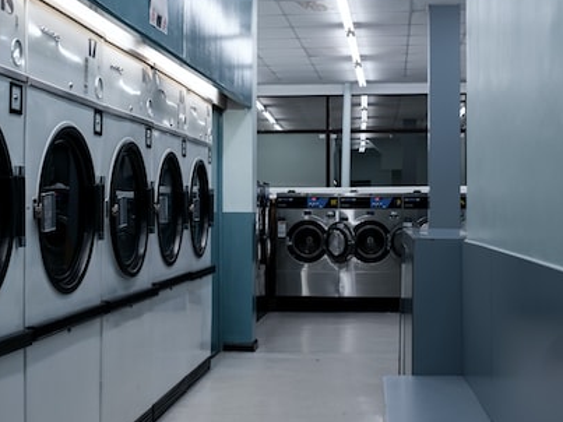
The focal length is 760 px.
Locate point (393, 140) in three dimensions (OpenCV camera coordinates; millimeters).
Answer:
(2499, -1580, 17065)

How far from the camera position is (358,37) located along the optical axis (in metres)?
10.2

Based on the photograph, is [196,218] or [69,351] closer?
[69,351]

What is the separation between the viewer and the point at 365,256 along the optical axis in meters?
10.7

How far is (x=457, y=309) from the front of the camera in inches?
156

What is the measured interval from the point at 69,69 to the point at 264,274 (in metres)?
6.95

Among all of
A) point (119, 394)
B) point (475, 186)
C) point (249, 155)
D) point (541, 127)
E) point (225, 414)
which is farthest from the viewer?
point (249, 155)

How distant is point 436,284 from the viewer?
4.01 meters

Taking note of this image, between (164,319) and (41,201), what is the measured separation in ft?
6.72

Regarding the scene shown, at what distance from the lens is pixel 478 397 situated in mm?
3289

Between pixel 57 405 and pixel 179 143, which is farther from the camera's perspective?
pixel 179 143

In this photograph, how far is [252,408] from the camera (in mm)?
5490

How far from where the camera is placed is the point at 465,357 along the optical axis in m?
3.81

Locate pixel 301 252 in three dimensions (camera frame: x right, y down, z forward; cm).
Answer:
(27, 58, 1077)

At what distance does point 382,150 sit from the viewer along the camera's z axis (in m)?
18.2

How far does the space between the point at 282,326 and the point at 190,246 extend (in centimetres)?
352

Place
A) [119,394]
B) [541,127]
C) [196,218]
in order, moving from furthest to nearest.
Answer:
[196,218] → [119,394] → [541,127]

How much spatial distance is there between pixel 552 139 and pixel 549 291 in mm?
389

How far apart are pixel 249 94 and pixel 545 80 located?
5670 mm

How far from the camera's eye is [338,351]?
773 centimetres

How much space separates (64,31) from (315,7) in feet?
18.2

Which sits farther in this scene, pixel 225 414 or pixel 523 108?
pixel 225 414

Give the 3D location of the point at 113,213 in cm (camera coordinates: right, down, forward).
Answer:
(-93, 1, 424)
